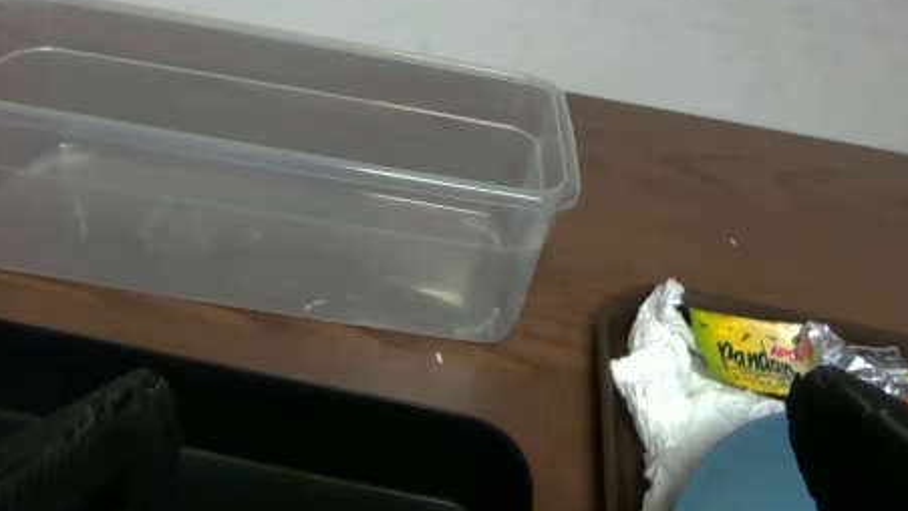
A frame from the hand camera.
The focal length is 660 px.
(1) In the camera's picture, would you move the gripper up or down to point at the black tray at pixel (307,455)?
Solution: Down
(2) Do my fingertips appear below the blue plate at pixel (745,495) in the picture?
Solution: No
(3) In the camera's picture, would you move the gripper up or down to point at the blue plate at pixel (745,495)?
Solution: Down
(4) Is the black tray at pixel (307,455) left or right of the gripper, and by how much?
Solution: Left: 6.7 cm
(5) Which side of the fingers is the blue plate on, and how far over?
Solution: Right: 10.7 cm
